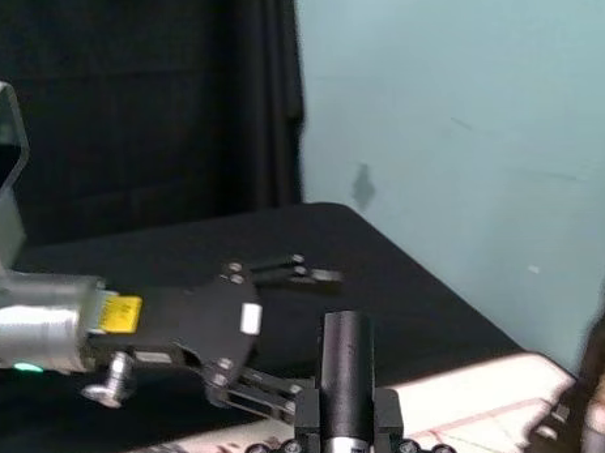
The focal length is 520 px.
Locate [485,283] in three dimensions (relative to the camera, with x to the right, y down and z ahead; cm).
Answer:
(19.0, 6.0, 52.6)

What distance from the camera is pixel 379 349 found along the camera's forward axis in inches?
19.10

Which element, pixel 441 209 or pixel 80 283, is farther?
pixel 441 209

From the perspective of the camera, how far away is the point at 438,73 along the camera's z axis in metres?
0.554

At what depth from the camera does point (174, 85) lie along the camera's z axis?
921mm

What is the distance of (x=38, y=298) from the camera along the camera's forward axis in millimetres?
298

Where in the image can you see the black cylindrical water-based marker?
(349, 360)

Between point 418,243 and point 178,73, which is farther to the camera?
point 178,73

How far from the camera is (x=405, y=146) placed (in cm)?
63.8

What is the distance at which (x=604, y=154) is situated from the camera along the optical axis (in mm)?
379

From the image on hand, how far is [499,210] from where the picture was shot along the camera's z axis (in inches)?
19.46

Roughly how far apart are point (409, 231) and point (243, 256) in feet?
0.708

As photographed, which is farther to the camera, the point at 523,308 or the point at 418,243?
the point at 418,243

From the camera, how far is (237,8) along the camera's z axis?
89.9cm

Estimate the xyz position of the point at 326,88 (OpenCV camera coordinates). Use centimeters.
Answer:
(3.9, -22.3, 83.6)

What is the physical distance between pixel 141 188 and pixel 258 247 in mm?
364

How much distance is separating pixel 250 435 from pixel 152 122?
26.50 inches

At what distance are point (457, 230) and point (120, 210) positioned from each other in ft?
2.092
